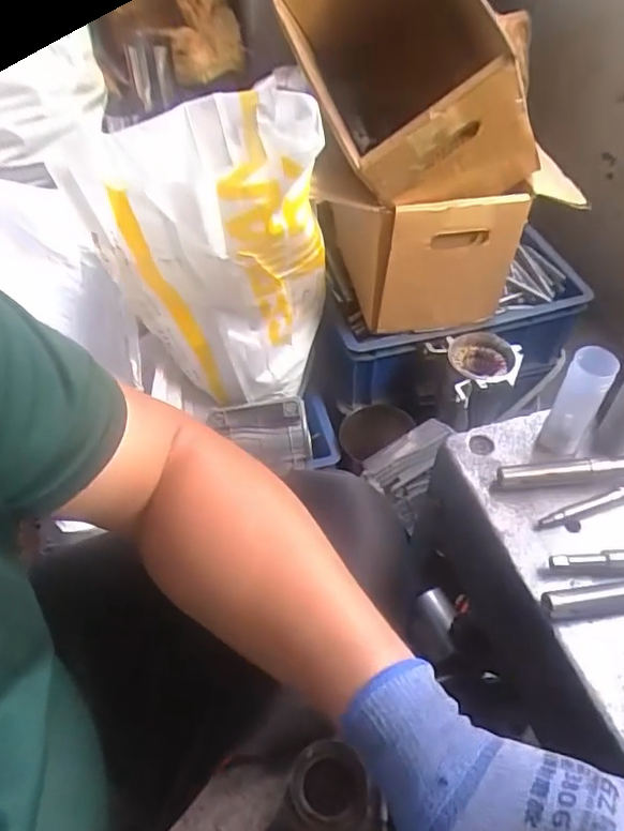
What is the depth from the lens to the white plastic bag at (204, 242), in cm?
75.9
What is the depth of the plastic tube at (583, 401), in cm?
51.0
